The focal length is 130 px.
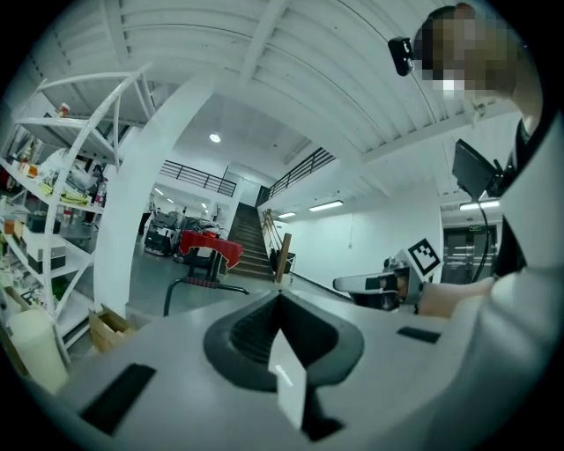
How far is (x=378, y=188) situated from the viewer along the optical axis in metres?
2.586

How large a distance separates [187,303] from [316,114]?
9.194 feet

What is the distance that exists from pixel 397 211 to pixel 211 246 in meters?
3.395

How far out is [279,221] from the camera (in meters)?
5.891

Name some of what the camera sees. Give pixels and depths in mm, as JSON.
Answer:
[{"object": "handle", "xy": [204, 283], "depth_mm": 656}]

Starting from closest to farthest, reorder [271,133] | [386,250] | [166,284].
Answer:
[166,284] < [386,250] < [271,133]

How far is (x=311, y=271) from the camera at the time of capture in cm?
401.0

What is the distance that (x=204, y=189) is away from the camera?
6.007 metres

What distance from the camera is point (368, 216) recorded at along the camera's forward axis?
2.790 m

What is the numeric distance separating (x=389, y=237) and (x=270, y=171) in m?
6.292

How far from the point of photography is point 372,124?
1282 millimetres

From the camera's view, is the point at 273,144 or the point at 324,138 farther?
the point at 273,144

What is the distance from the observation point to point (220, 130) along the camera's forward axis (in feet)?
16.690

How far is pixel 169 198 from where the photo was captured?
6419 millimetres

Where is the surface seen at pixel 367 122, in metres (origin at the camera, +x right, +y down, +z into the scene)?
(1.147, -1.340, 1.286)

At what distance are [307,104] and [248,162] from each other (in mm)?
5824

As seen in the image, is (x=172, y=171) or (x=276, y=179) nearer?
(x=172, y=171)

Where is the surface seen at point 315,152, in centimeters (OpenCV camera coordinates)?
(103.4, -213.4, 354.2)
